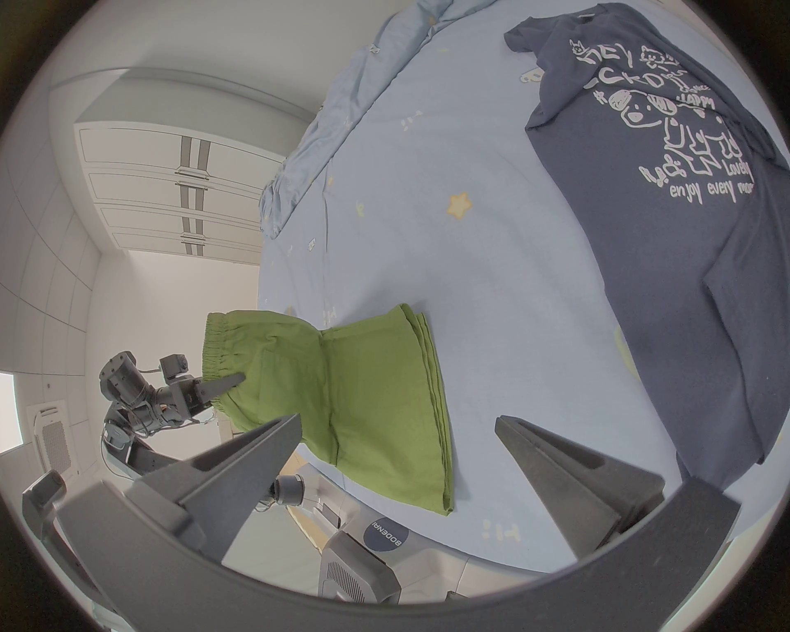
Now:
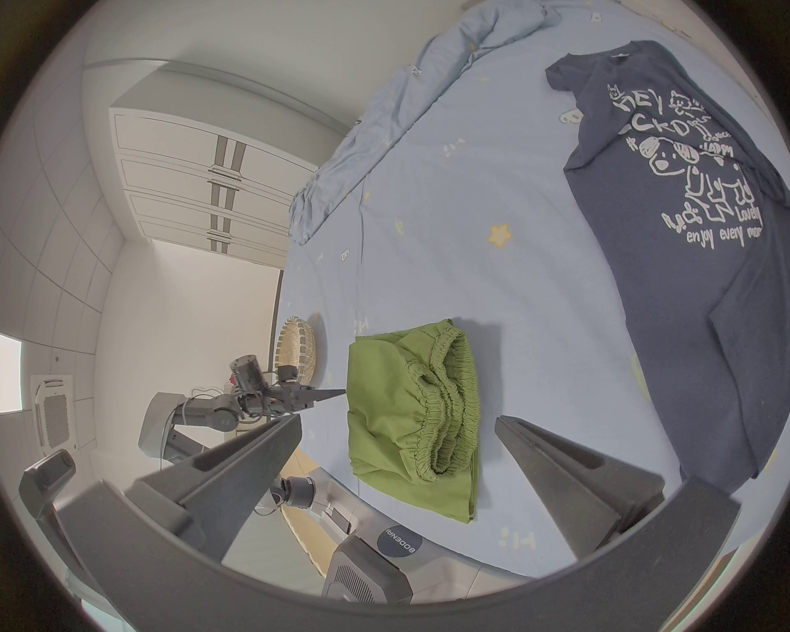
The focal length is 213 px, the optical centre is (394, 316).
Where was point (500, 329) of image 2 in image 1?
[464, 307]
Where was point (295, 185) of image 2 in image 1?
[264, 178]
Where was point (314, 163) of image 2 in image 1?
[282, 154]
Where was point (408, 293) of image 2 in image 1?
[371, 276]
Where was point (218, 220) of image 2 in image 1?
[190, 222]
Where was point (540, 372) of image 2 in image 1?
[509, 352]
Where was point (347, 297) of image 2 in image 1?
[315, 287]
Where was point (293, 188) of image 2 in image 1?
[262, 182]
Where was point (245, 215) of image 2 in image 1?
[216, 214]
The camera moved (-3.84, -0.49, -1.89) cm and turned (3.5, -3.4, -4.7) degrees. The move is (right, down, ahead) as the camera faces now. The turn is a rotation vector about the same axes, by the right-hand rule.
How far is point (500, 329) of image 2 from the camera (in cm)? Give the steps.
Match in image 1: (464, 307)
Lens distortion: too large to triangulate
Depth by eye ≈ 24.2 cm
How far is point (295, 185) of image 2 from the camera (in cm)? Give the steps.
Match in image 1: (264, 178)
Lens distortion: too large to triangulate
Depth by eye ≈ 124.3 cm
